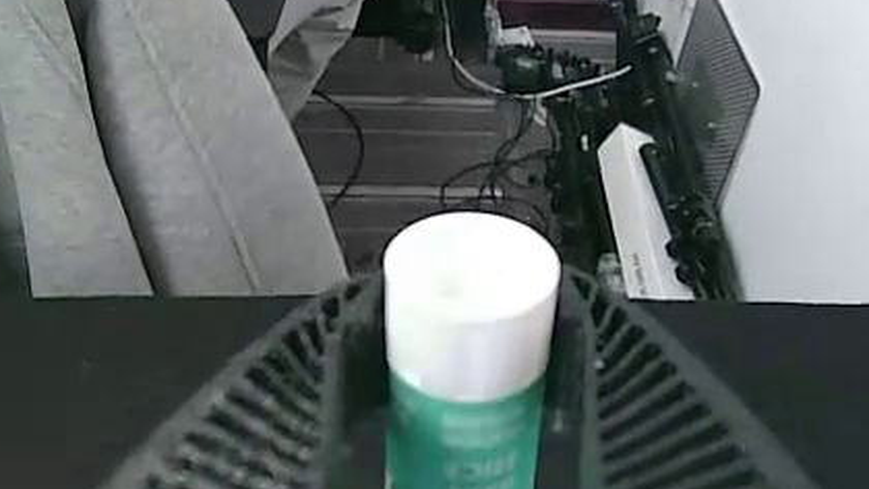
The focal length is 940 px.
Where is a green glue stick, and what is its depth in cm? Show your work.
Position in the image: (472, 280)
Edge pixels: (390, 423), (538, 423)
Apparent span = 538 − 390 = 148 px
Real span ≈ 2.0 cm
Depth = focal length × real span / apparent span = 940 × 2.0 / 148 = 12.7 cm
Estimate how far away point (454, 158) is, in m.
1.524
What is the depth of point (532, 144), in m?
1.548
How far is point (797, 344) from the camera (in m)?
0.472
